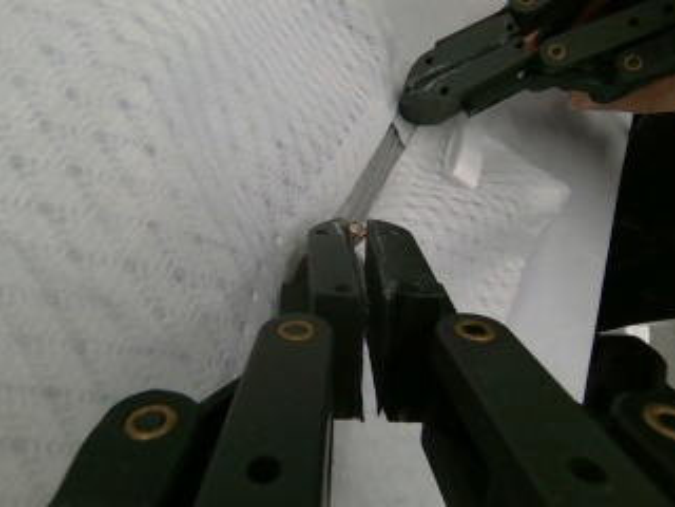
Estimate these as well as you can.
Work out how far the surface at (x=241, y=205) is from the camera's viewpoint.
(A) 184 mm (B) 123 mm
B
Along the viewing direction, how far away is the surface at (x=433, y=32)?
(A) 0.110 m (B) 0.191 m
B
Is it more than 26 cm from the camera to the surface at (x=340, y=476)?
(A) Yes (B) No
B
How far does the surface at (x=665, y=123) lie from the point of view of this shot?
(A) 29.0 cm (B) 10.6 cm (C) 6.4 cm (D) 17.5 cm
A
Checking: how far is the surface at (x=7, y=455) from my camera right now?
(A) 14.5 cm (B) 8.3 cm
B
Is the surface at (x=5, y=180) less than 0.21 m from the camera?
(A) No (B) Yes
B
